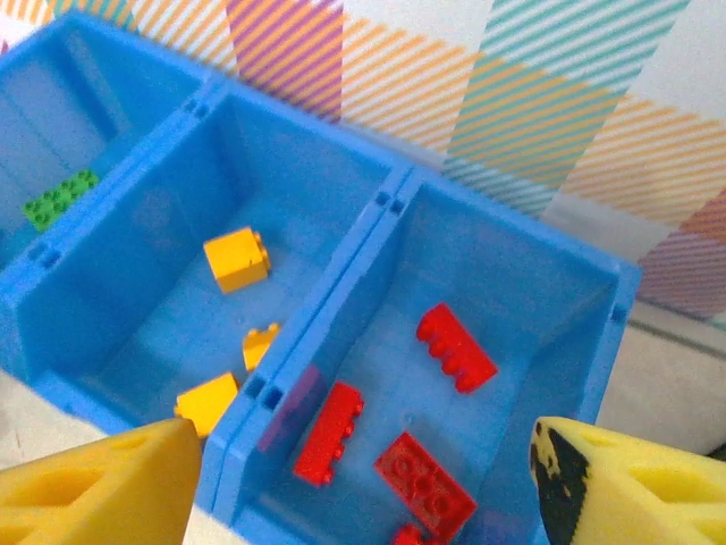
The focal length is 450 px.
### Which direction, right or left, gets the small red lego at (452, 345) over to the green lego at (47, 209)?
left

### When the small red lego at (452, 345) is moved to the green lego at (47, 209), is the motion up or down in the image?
up

